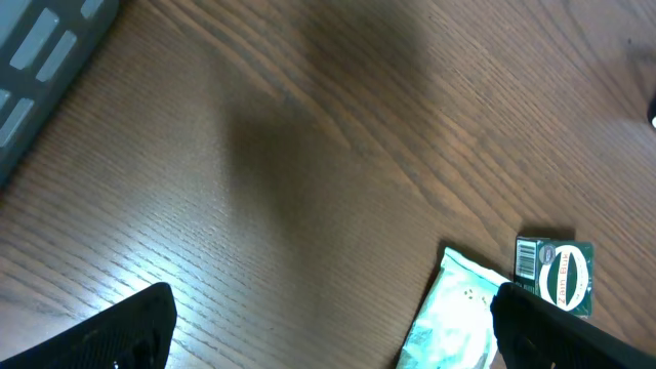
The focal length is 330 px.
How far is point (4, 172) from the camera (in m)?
0.18
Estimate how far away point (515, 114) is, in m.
0.29
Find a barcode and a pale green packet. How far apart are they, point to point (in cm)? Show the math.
Barcode: at (525, 264), depth ~ 27.9 cm
Pale green packet: at (452, 339), depth ~ 24.0 cm
Difference in the image plane ~ 8.8 cm
Depth difference = 27.9 - 24.0 = 3.9 cm
Total distance = sqrt(difference in the image plane**2 + depth difference**2) = sqrt(8.8**2 + 3.9**2) = 9.6 cm
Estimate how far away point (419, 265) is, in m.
0.26
